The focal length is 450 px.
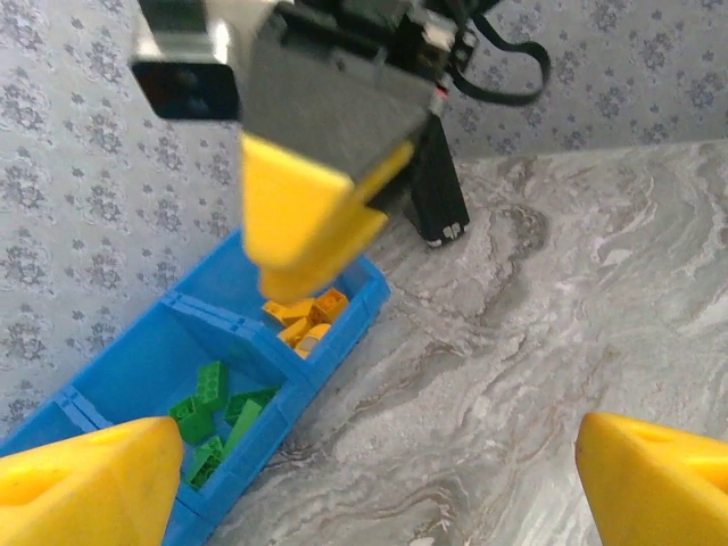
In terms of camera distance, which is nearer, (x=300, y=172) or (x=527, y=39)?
(x=300, y=172)

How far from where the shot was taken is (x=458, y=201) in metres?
0.576

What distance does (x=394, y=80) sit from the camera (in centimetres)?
14.3

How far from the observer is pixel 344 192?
5.01 inches

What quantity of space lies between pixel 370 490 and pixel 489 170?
52.0 centimetres

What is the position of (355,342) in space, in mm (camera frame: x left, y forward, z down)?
(16, 513, 79)

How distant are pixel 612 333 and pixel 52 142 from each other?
0.642 metres

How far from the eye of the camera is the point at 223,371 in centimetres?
57.0

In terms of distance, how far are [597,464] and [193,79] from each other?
0.647 ft

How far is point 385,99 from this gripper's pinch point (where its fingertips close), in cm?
9.7

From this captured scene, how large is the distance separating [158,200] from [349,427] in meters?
0.411

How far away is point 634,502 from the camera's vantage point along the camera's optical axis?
2.90 inches

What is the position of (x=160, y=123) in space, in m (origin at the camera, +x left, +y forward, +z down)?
(0.289, 0.614, -0.208)

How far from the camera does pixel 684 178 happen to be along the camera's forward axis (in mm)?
544

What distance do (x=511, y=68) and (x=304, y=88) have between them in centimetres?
68.4

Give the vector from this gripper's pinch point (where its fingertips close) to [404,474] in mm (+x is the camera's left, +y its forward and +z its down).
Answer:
(-30, 306, 145)

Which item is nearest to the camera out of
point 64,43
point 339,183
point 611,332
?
point 339,183

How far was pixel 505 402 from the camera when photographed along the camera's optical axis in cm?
41.5

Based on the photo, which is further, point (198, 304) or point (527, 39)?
point (527, 39)

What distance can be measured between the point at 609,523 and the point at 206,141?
0.705 meters

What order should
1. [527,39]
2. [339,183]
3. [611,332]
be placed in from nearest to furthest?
[339,183]
[611,332]
[527,39]

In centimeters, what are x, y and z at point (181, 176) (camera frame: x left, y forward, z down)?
(27.3, 64.5, -14.1)

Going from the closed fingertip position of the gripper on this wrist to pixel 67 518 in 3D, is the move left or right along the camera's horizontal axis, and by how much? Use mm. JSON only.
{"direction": "left", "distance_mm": 44}

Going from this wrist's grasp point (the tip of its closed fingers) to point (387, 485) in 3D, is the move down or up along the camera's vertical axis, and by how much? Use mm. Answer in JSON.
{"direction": "down", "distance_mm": 154}

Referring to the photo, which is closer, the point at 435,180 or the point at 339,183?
the point at 339,183

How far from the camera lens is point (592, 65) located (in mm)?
652

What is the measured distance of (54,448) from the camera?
3.00 inches
